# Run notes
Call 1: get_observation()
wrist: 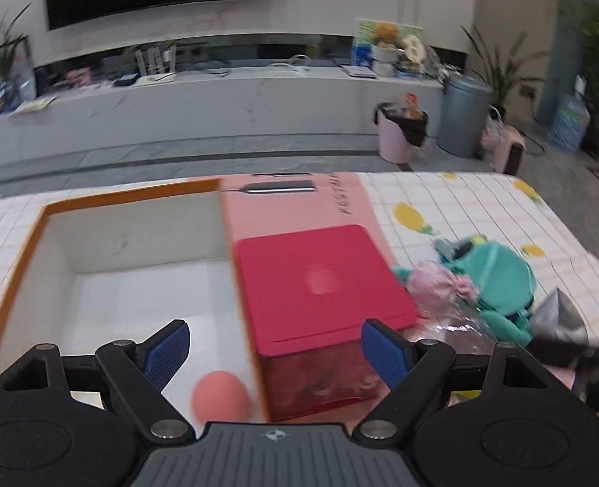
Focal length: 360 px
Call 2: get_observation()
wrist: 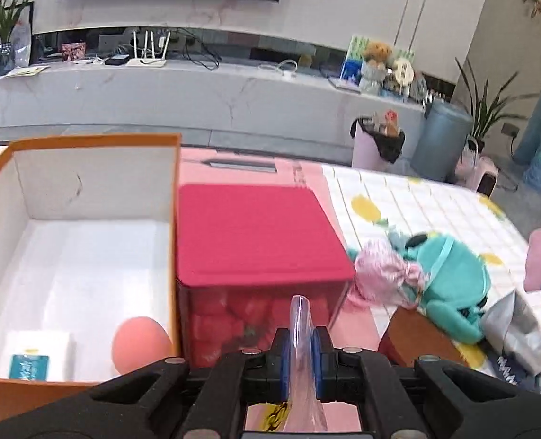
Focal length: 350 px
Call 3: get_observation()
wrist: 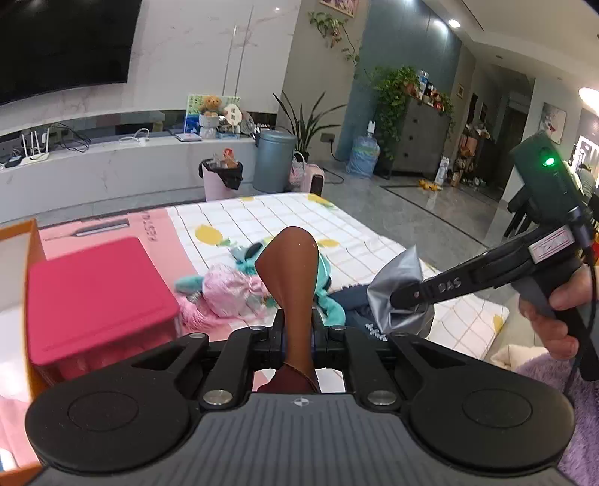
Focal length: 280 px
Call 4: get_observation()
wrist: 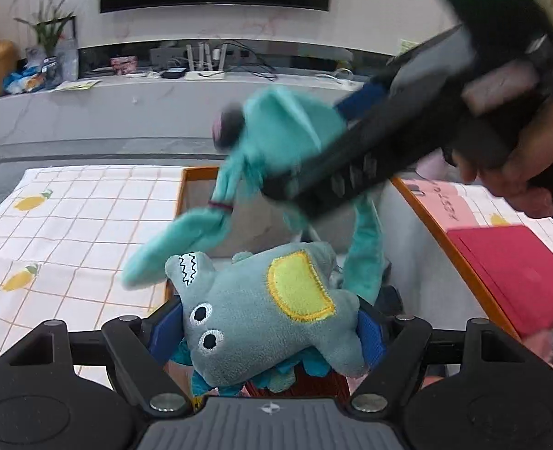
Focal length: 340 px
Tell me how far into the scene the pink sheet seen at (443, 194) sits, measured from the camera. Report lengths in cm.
Depth: 54.0cm.

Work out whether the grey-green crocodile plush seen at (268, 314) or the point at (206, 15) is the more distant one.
The point at (206, 15) lies farther out.

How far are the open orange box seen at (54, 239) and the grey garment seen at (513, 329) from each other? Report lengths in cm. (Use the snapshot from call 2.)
Estimated: 52.5cm.

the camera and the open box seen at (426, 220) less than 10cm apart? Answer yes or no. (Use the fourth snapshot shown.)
no

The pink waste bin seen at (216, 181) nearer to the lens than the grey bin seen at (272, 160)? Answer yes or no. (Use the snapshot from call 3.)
yes

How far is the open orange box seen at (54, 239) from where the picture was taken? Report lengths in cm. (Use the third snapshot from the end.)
Maybe 35.3cm.

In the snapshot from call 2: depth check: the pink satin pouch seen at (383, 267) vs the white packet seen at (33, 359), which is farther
Looks like the pink satin pouch.

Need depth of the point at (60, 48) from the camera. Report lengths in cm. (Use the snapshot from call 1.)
I'd estimate 134.2cm.

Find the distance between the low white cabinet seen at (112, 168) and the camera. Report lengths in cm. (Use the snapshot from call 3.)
Approximately 122.6cm.

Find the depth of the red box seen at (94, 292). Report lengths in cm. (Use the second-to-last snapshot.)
Depth: 15.6cm.

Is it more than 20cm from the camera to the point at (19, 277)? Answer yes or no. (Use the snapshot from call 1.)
yes

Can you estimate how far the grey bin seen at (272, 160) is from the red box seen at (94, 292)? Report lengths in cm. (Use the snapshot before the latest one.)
Straight line: 162.4cm.

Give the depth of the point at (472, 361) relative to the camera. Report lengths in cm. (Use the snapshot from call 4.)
Approximately 6.9cm.

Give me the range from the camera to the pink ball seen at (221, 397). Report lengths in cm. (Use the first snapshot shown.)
The camera is 24.6cm from the pink ball seen at (221, 397).

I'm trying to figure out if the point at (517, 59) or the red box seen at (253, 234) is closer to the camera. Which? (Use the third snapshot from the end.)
It looks like the red box seen at (253, 234) is nearer.

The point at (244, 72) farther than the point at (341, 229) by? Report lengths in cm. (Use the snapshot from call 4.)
Just about 124.5cm.

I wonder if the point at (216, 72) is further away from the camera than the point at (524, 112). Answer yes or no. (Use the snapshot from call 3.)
no

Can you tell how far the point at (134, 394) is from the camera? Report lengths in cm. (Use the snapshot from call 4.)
It's about 6.4cm away.

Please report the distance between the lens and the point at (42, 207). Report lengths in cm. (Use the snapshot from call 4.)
Around 43.2cm.

